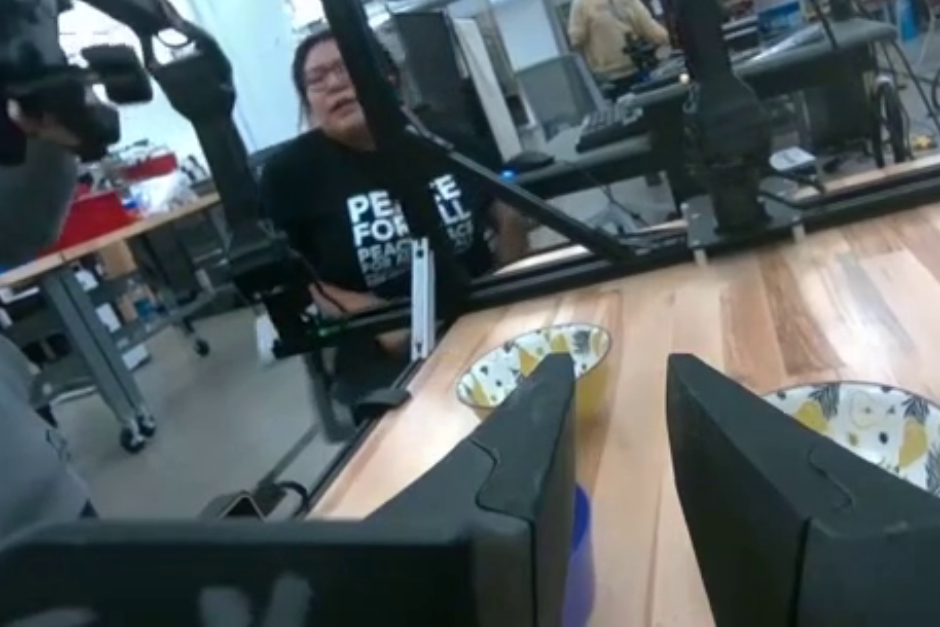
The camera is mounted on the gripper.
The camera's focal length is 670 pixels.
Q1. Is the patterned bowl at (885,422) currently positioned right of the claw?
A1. yes

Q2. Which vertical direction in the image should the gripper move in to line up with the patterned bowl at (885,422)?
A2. down

